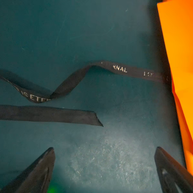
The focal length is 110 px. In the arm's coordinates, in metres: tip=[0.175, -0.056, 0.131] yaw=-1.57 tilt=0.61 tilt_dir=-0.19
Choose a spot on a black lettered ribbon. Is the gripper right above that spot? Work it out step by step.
Black lettered ribbon: at (68, 83)
Going straight down, the gripper lands at: (94, 129)
Error right in the image ≈ -0.054 m
Error up in the image ≈ 0.086 m
Image right, in the arm's axes = (cos(yaw), sin(yaw)) = (cos(-1.57), sin(-1.57)) = (0.001, -1.000)
Image up, in the arm's axes = (-sin(yaw), cos(yaw)) = (1.000, 0.001)
Move = error right × image right + error up × image up = -0.054 × (0.001, -1.000) + 0.086 × (1.000, 0.001) = (0.086, 0.054) m
Target = tip + move = (0.175, -0.056) + (0.086, 0.054) = (0.261, -0.002) m
Distance to move = √(0.086² + 0.054²) = 0.102 m
Lined up (within 0.02 m)? 0.102 ≥ 0.02, so no
